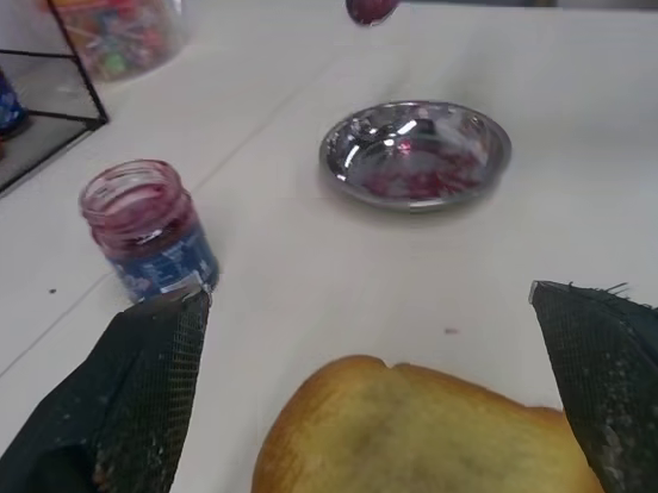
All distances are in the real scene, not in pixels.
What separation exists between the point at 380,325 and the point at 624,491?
200mm

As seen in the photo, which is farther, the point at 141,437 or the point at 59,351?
the point at 59,351

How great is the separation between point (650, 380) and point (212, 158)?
399 millimetres

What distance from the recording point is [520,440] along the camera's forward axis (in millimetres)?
195

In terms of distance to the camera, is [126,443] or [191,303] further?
[191,303]

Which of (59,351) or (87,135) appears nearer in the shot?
(59,351)

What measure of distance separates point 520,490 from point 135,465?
168 millimetres

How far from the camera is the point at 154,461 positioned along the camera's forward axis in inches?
2.75

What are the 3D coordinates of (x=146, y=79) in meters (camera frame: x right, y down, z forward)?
(-0.218, -0.200, 0.568)

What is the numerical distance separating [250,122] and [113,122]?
0.499 feet

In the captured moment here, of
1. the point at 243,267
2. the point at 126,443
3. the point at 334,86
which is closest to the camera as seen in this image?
the point at 126,443

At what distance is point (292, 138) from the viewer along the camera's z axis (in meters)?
0.434

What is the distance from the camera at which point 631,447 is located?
69 millimetres

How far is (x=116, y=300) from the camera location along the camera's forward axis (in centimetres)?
30.9

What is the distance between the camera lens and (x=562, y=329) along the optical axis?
0.090 m

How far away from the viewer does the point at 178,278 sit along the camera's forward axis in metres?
0.270

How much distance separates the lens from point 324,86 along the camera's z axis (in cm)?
50.4

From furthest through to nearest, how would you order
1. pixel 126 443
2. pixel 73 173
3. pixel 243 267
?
1. pixel 73 173
2. pixel 243 267
3. pixel 126 443

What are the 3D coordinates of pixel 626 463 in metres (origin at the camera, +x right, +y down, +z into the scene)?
(0.045, 0.033, 0.070)

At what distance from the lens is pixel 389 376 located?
224mm

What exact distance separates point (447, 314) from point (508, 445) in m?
0.088

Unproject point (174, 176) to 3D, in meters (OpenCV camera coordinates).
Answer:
(-0.085, -0.038, 0.262)

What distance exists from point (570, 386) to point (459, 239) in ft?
0.762
